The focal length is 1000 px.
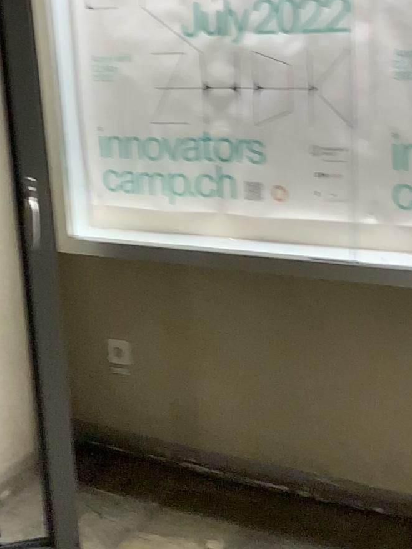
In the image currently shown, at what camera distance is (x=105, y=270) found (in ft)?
10.5

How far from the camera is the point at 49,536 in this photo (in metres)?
2.72

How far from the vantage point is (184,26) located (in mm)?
2786

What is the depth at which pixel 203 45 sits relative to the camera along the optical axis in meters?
2.77

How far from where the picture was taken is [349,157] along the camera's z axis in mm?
2672

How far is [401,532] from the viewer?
9.34ft

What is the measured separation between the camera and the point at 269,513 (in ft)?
9.80

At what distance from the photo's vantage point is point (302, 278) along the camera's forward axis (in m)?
2.86

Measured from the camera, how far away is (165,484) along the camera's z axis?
317 cm

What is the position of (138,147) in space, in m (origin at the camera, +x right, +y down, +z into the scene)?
(-0.20, -0.38, 2.97)

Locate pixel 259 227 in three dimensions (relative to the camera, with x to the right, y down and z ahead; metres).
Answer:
(0.15, -0.13, 2.86)
